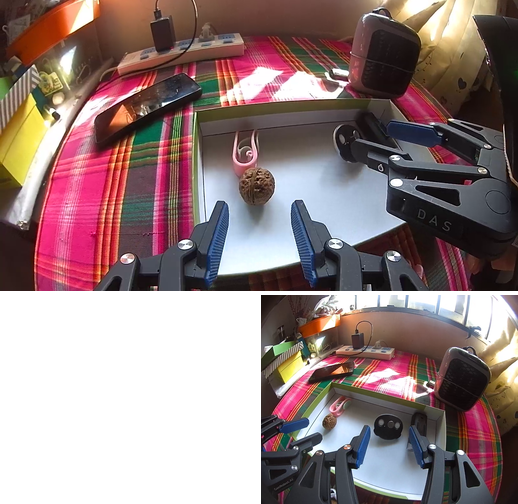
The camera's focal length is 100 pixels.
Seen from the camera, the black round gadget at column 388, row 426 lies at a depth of 0.147 m.
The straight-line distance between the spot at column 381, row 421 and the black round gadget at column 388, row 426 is 0.014 m.
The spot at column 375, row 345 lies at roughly 0.342 m from the camera.
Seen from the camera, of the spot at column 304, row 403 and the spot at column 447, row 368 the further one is the spot at column 304, row 403.
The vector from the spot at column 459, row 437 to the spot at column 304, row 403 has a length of 0.377 m.
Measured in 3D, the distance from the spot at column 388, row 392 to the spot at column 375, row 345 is 0.240 m.
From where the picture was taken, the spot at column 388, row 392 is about 0.226 m away.
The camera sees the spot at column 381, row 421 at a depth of 0.152 m.
